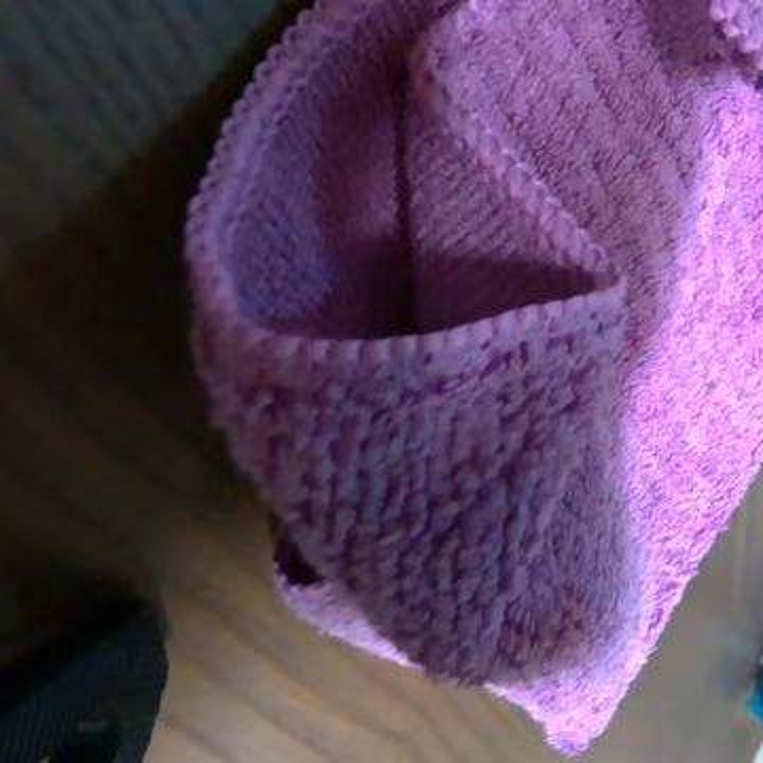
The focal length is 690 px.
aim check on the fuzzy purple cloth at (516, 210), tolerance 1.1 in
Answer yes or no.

No

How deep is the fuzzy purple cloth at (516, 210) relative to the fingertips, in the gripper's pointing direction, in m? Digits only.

0.008

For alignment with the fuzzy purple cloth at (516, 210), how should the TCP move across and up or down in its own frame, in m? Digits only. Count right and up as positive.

0.007, 0.055

